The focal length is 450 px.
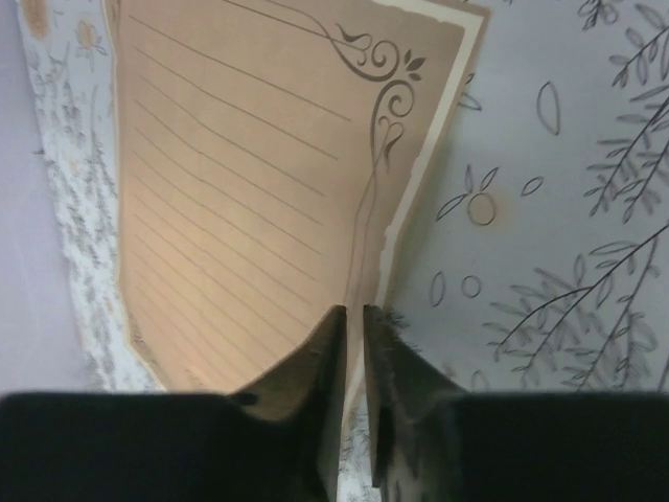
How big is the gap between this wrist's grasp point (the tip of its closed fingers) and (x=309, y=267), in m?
0.027

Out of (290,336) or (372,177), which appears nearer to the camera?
(372,177)

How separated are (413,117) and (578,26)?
0.044 m

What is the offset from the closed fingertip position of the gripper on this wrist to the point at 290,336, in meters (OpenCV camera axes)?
(-0.025, 0.015, 0.036)

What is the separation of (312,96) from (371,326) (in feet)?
0.243

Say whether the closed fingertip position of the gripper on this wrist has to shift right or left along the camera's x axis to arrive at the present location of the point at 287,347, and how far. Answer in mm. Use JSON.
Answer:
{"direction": "left", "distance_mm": 26}

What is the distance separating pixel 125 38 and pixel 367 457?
0.212m

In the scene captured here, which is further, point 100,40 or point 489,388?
point 100,40

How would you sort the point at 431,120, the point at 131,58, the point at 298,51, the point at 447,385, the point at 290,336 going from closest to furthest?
the point at 447,385, the point at 431,120, the point at 298,51, the point at 290,336, the point at 131,58

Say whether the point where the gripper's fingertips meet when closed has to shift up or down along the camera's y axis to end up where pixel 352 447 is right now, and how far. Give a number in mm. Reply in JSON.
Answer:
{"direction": "down", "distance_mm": 59}

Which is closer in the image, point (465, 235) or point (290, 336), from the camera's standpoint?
point (465, 235)

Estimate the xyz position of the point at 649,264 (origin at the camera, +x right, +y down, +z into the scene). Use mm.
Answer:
(68, 3, 94)

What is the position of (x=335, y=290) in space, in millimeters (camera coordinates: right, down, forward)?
(0, 14, 161)

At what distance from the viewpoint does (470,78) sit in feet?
0.359

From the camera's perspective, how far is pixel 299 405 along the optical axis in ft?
0.223

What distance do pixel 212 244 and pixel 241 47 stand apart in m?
0.085

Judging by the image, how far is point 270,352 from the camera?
0.198 meters

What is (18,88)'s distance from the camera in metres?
0.310

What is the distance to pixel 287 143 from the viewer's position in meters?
0.156

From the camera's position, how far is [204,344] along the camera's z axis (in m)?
0.238

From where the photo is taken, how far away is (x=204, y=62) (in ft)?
0.576

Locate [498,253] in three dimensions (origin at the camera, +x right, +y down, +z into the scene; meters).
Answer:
(0.043, 0.001, 0.117)

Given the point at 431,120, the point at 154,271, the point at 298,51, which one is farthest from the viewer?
the point at 154,271

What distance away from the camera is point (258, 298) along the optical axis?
0.633 ft

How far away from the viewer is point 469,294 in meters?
0.126

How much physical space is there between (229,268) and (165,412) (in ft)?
0.565

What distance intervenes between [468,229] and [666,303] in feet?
0.158
